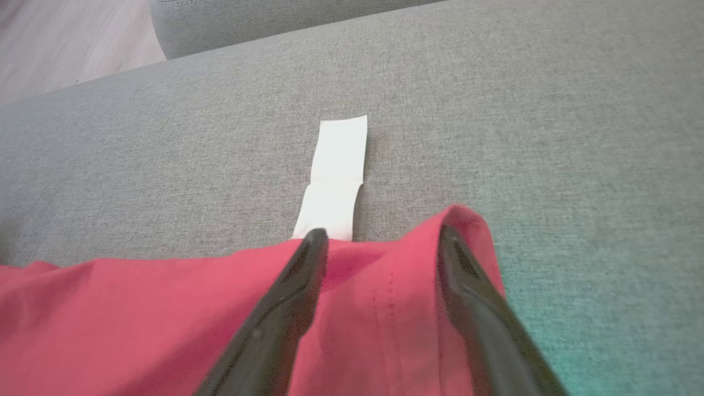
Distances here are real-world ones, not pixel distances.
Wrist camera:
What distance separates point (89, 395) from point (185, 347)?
40 millimeters
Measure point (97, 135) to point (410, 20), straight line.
219 millimeters
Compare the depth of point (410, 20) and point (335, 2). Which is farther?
point (335, 2)
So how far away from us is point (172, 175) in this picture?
178 millimeters
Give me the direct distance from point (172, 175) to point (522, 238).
174 millimeters
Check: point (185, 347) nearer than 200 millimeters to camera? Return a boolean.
true
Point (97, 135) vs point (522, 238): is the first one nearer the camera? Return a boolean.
false
